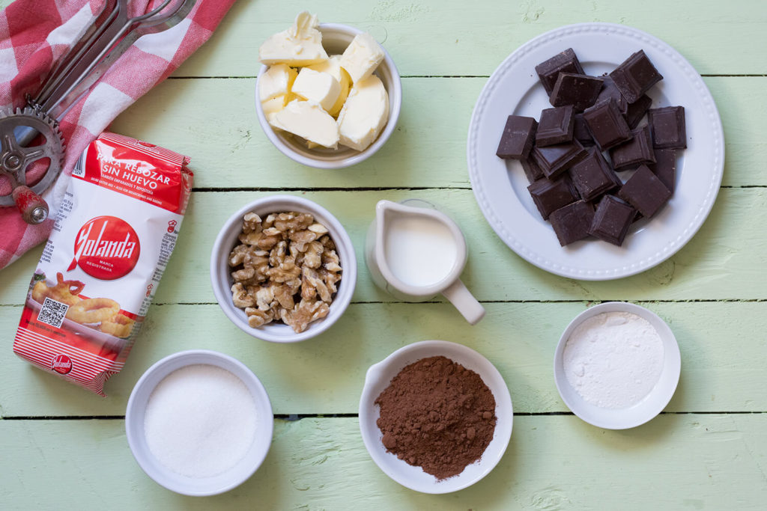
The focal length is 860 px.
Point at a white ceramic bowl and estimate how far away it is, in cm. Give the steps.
Position in the image: (416, 473)
Edge pixels: (365, 376), (502, 456)
Apparent span = √((502 − 365)² + (456 − 376)²) = 159 px
Real span ≈ 11.7 cm
Distance = focal length × real span ÷ apparent span = 860 × 11.7 ÷ 159 = 63.3 cm
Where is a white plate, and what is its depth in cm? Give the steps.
Position in the image: (532, 99)
Edge pixels: (470, 131), (721, 177)
Apparent span = √((721 − 470)² + (177 − 131)²) = 255 px
Real span ≈ 19.2 cm
Distance = focal length × real span ÷ apparent span = 860 × 19.2 ÷ 255 = 64.8 cm
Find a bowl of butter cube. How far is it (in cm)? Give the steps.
Position in the image: (326, 93)
Edge pixels: (282, 31), (371, 155)
Apparent span = √((371 − 282)² + (155 − 31)²) = 153 px
Real span ≈ 10.9 cm
Distance = focal length × real span ÷ apparent span = 860 × 10.9 ÷ 153 = 61.3 cm
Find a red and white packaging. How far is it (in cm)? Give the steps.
Position in the image: (102, 259)
Edge pixels: (59, 374), (149, 144)
Apparent span = √((149 − 59)² + (374 − 144)²) = 247 px
Real span ≈ 18.1 cm
Distance = focal length × real span ÷ apparent span = 860 × 18.1 ÷ 247 = 63.0 cm
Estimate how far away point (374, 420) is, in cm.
64.3
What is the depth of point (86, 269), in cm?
62.7
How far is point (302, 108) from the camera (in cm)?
60.6
